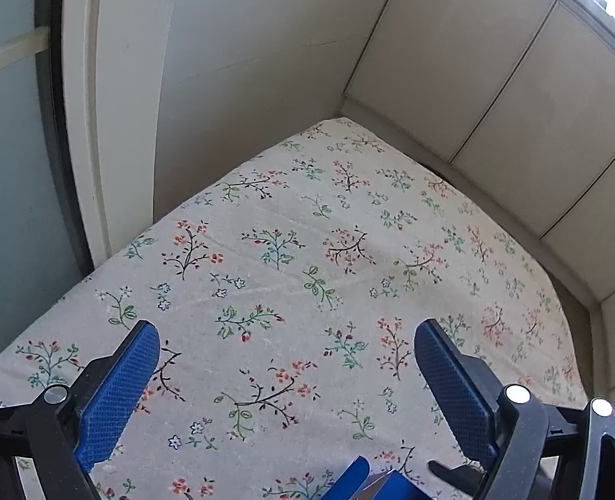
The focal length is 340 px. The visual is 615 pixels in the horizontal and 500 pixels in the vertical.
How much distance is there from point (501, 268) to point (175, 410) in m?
0.421

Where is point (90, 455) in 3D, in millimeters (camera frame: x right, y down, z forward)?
(-49, 49, 56)

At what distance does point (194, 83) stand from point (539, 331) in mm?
577

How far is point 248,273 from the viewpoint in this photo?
0.285 metres

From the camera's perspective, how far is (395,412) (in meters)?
0.254

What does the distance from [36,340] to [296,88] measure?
0.678 metres

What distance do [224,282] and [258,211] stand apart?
0.086 m

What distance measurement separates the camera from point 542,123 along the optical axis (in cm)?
72.8

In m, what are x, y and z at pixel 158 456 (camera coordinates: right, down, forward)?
(-0.094, 0.136, 0.175)

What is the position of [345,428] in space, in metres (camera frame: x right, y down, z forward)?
(0.030, 0.136, 0.233)

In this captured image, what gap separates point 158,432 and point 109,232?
6.29 inches

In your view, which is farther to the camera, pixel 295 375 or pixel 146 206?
pixel 146 206

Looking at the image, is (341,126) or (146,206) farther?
(341,126)

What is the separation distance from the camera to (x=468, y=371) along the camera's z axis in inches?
3.21

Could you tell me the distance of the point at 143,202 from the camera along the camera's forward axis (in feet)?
0.885

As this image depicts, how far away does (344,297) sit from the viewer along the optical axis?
0.306 m

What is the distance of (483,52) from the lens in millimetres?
703

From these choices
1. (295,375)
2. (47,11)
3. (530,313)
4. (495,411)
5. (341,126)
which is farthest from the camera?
(341,126)

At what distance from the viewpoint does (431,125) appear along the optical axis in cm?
91.7

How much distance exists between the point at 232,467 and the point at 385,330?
0.586 feet

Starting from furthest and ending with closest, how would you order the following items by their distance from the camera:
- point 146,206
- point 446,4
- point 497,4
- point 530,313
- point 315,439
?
point 446,4
point 497,4
point 530,313
point 146,206
point 315,439

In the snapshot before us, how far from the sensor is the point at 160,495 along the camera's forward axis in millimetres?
159
